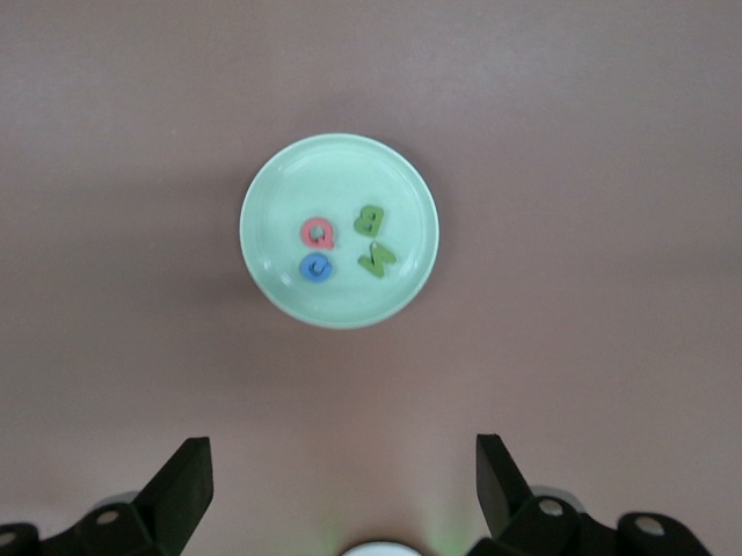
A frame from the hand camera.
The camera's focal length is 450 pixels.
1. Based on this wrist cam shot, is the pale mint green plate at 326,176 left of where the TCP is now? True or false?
true
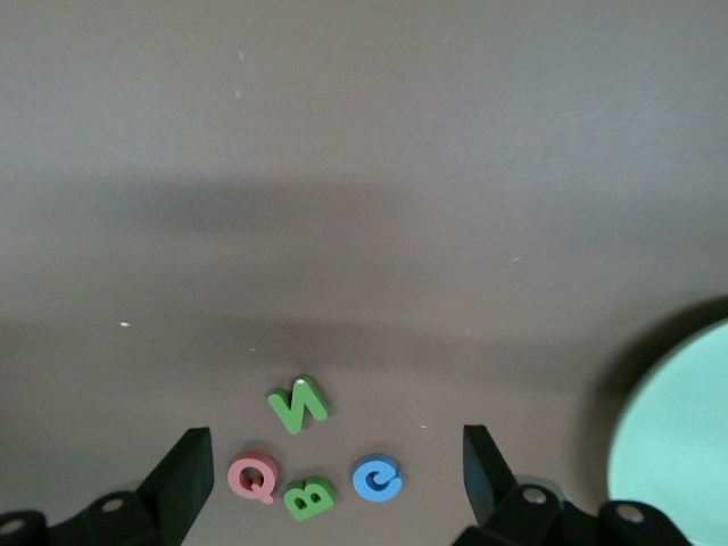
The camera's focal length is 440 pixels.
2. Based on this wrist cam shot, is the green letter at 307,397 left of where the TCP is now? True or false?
true
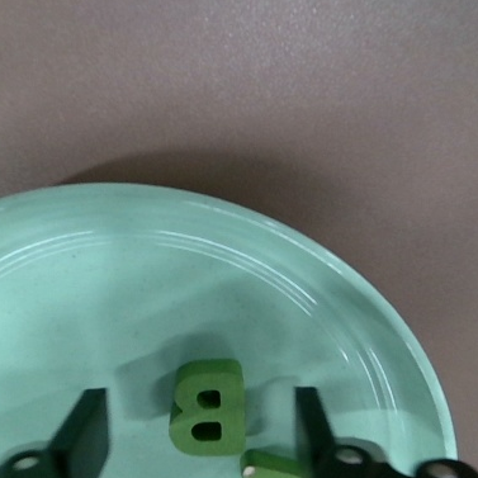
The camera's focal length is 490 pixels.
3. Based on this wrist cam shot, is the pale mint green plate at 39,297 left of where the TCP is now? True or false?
true
